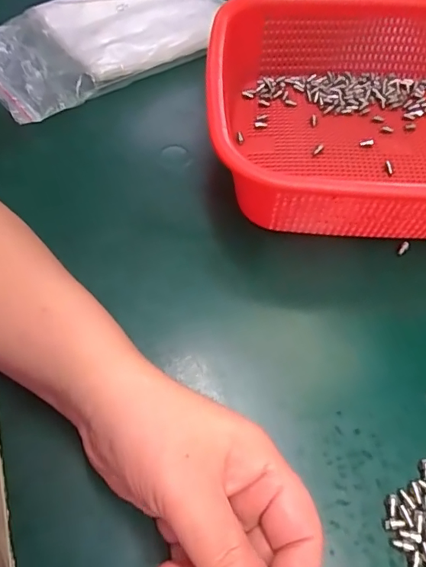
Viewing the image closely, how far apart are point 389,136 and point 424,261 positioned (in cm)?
11.1

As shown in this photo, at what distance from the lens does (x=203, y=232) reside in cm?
35.8

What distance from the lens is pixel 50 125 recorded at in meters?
0.373

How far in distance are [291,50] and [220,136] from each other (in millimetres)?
168

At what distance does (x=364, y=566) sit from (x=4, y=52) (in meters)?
0.481

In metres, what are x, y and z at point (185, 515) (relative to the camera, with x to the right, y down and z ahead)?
(-0.010, 0.083, 0.181)

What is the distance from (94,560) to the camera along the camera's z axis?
0.240 metres

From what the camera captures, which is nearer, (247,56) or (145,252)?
(145,252)

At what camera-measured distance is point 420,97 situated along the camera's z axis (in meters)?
0.391

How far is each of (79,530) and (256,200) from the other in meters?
0.202

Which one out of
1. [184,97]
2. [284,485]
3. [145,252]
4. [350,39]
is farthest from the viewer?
[184,97]

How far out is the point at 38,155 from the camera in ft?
1.214

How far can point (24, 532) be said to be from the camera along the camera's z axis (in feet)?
0.806

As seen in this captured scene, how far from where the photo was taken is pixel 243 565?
0.177 m

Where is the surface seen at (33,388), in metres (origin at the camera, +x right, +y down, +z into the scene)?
(-0.088, 0.051, 0.246)

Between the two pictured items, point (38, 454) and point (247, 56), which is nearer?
point (38, 454)

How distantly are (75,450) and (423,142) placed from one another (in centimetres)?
33.0

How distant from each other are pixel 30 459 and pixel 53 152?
22.4 cm

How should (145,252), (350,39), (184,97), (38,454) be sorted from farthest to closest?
(184,97) → (350,39) → (145,252) → (38,454)

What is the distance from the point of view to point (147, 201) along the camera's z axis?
366mm

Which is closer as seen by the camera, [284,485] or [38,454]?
[284,485]

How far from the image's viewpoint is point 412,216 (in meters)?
0.300

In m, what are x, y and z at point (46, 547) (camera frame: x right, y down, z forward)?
(-0.079, 0.125, 0.243)
